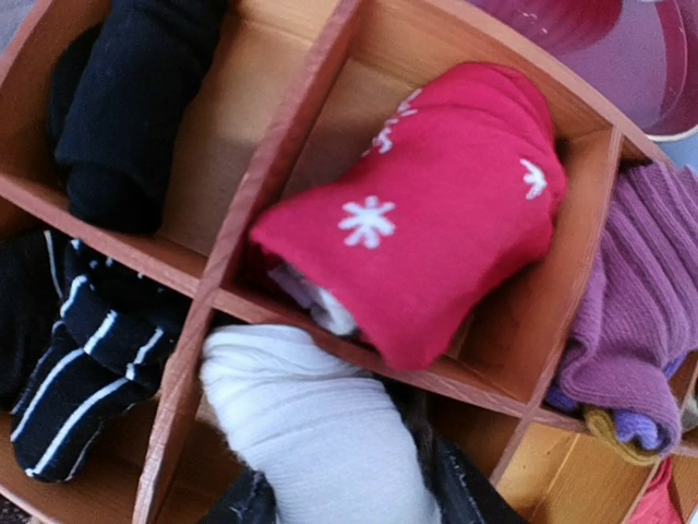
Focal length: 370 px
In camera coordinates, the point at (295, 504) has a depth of 6.5 centimeters.
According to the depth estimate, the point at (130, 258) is 6.7 centimeters from the camera.
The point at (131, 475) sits 10.2 centimeters from the camera.
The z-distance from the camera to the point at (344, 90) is 11.8 centimeters.
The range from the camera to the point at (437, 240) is 6.4 centimeters.
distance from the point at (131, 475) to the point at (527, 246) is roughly 15.1 centimeters
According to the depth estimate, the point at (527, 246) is 8.9 centimeters from the camera.
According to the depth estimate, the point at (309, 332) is 7.4 centimeters from the camera.
